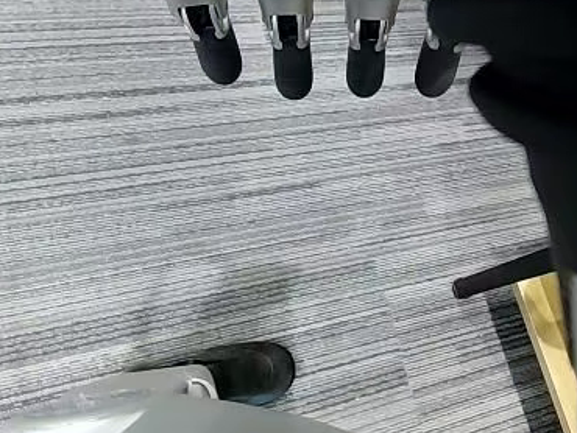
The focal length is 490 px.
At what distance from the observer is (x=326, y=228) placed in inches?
23.66

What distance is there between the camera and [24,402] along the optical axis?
51.2 centimetres

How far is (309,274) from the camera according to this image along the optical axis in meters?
0.58

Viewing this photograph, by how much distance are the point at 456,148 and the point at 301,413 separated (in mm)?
395

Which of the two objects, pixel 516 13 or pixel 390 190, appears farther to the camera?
pixel 390 190

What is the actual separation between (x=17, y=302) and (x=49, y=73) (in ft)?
0.88

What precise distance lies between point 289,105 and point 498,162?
0.993 ft

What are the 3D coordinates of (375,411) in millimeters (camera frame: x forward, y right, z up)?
(553, 98, -218)

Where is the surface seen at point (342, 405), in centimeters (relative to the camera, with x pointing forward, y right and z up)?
(54.9, 6.1, -20.9)

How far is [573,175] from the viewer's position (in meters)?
0.06

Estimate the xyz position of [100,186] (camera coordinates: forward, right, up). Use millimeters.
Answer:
(576, -214, 36)

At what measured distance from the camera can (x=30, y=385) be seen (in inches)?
20.33

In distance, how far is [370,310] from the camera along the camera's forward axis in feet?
1.91

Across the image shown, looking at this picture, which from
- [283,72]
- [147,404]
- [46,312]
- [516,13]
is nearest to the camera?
[516,13]

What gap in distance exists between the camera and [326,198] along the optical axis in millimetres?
611

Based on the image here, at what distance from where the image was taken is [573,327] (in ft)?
0.23

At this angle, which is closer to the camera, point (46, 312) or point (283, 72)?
point (283, 72)

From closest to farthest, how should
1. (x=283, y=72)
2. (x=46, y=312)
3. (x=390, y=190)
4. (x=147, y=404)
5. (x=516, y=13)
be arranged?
(x=516, y=13)
(x=283, y=72)
(x=147, y=404)
(x=46, y=312)
(x=390, y=190)

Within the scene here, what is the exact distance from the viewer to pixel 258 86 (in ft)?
2.10

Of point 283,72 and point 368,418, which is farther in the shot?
point 368,418

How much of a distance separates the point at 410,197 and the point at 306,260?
0.540ft

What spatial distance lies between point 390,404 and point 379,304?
11.0 cm

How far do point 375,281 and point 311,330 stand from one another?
9.9cm
